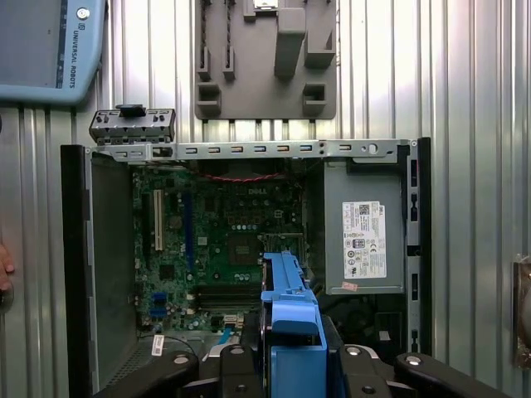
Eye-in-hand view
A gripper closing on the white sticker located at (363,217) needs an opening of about 4.2 centimeters.
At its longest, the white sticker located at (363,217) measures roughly 7.6 centimeters.
